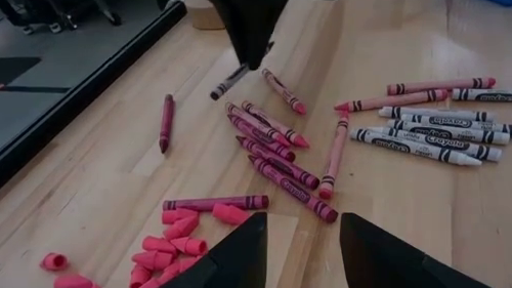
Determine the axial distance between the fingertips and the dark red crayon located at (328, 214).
0.094 meters
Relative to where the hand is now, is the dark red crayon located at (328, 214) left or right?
right
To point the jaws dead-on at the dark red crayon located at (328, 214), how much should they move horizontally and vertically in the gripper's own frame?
right: 0.022 meters, down: 0.043 meters
